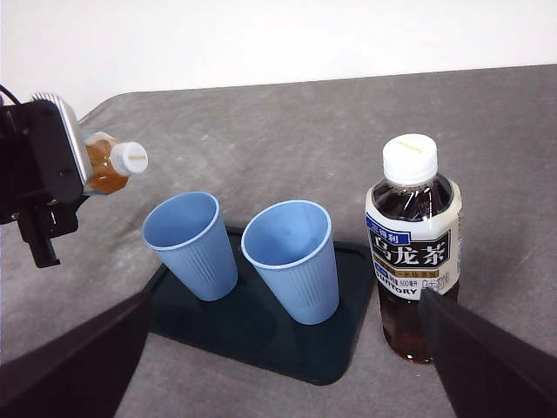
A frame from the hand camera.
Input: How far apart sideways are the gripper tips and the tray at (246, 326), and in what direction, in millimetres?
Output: Left 40 mm
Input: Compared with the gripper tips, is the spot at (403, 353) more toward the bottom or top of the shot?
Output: Bottom
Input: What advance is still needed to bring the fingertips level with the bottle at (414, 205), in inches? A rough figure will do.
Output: 4 in
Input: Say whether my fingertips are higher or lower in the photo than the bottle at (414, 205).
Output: Lower
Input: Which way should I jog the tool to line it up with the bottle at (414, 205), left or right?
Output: Right
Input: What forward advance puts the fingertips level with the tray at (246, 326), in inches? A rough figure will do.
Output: 9 in
